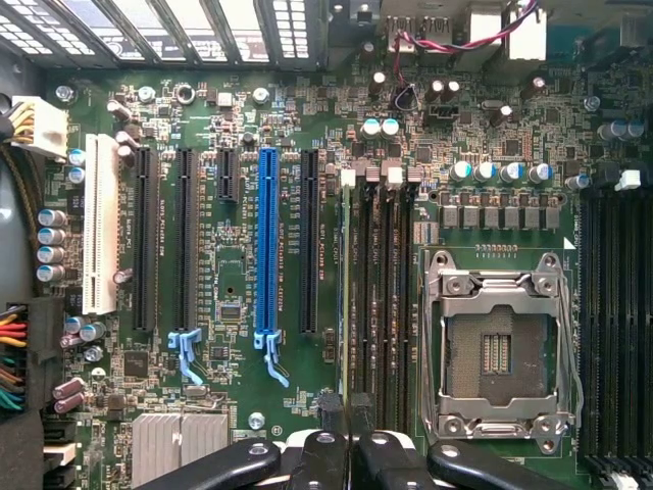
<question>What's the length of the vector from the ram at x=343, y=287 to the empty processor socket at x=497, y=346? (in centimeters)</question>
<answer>My estimate is 8.4 cm.</answer>
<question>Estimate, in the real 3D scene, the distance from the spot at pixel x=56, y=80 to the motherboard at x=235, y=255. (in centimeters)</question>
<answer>Best guess: 12.9 cm.</answer>
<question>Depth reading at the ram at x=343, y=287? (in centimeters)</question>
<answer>I'd estimate 20.3 cm.</answer>
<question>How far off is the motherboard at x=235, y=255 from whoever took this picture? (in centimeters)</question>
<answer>That's 20.5 cm.</answer>
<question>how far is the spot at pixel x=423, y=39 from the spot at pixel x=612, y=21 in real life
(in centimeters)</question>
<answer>They're about 8.8 cm apart.</answer>
